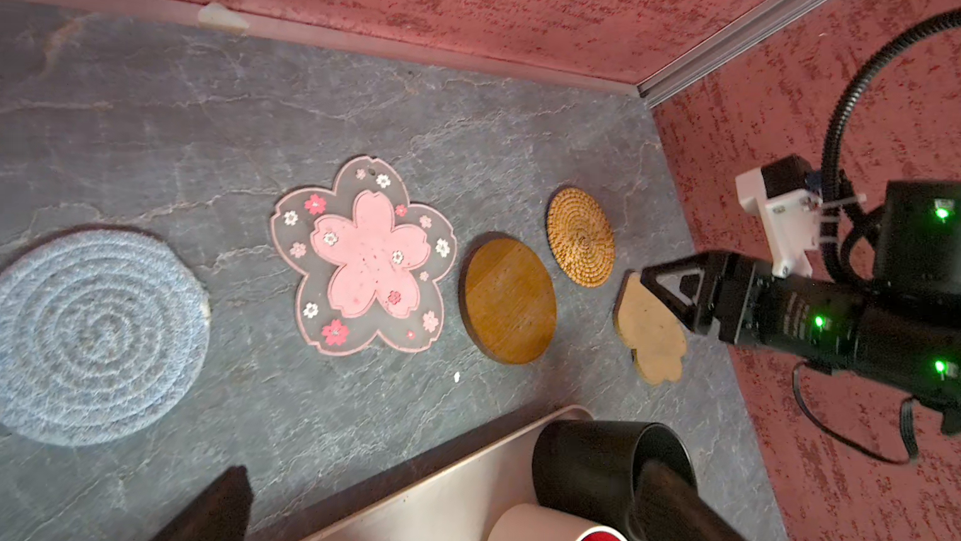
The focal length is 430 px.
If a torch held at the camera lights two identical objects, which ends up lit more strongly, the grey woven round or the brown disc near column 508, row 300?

the grey woven round

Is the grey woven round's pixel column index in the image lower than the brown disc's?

yes

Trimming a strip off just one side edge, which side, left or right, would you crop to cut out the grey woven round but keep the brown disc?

left

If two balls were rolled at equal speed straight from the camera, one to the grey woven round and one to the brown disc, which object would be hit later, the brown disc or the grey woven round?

the brown disc

